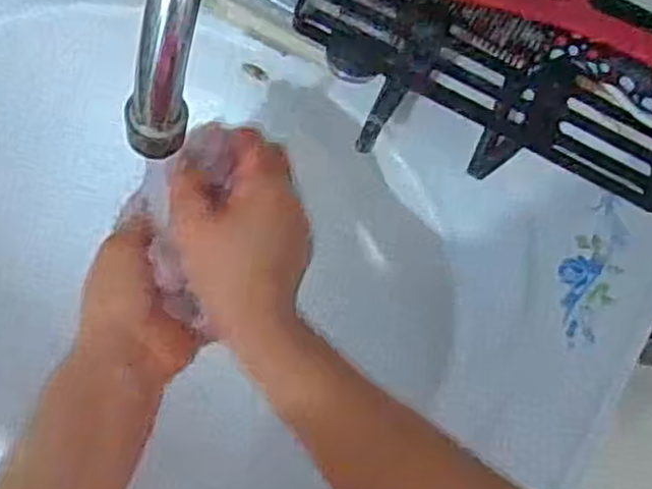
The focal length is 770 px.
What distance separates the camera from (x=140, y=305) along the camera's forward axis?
39.9cm

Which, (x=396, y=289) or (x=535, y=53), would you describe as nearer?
(x=535, y=53)

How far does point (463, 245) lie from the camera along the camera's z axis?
0.514 m

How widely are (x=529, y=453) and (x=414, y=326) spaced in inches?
4.19

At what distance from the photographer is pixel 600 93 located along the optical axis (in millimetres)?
400

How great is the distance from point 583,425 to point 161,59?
0.379 metres

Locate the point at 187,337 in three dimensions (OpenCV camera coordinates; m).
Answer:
(-0.076, 0.051, 0.425)

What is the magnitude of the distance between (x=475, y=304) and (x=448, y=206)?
6.6 centimetres

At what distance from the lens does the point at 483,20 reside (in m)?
0.399

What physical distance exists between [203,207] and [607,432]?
297 millimetres

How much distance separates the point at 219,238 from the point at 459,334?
0.602ft

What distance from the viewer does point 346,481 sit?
0.382 meters

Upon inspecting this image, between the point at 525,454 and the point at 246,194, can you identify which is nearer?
the point at 246,194

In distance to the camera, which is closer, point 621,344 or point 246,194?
point 246,194

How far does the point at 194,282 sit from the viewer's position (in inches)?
16.61

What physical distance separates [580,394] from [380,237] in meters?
0.164

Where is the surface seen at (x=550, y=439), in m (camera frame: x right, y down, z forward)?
(0.143, 0.123, 0.509)

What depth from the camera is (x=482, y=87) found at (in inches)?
15.59

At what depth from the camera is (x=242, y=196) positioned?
1.394 ft

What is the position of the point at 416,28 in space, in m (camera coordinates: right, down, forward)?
(0.047, -0.112, 0.394)

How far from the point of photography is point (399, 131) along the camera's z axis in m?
0.513
